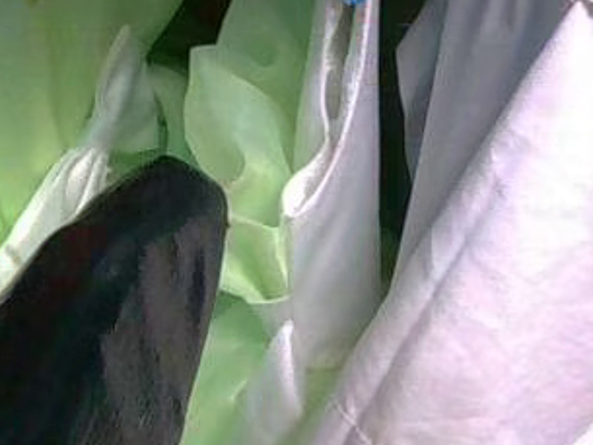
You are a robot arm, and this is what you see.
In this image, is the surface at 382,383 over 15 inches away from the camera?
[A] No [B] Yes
A

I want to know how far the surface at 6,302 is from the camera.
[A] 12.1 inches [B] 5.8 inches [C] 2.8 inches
C

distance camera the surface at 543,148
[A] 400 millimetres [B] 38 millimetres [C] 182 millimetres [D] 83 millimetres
C

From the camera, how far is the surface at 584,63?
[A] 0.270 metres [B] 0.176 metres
B

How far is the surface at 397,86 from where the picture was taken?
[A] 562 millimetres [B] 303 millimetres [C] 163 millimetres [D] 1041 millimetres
B

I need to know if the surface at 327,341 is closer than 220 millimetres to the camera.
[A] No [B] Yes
A

